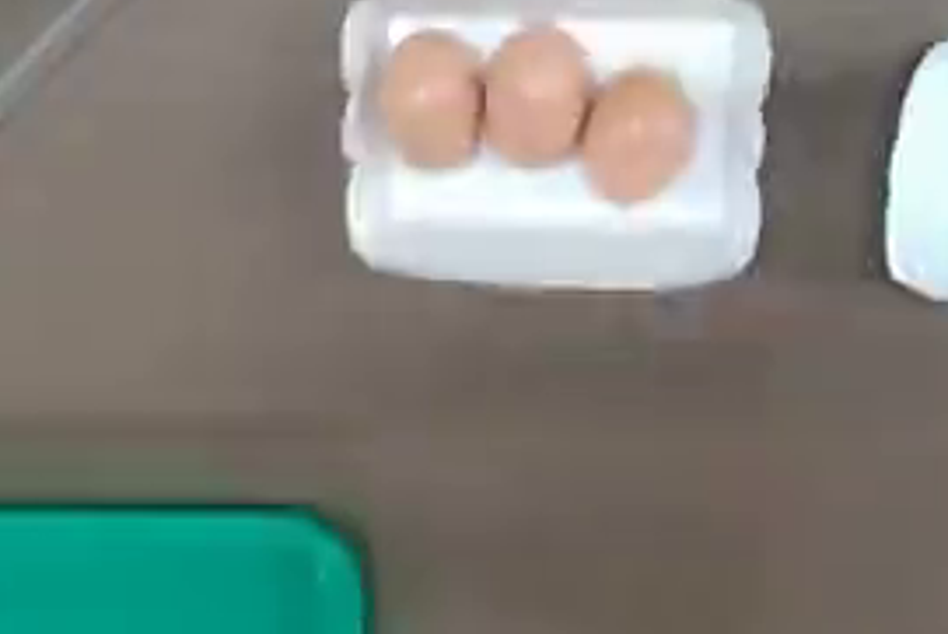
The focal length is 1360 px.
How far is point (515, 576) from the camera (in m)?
0.654
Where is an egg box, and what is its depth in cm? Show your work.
Position in the image: (498, 225)
Edges: (344, 129), (764, 129)
Apparent span = 764 - 344 = 420 px
Actual span ≈ 17.3 cm
Depth = focal length × actual span / apparent span = 1360 × 17.3 / 420 = 56.0 cm
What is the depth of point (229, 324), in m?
0.616
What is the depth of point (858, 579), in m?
0.644
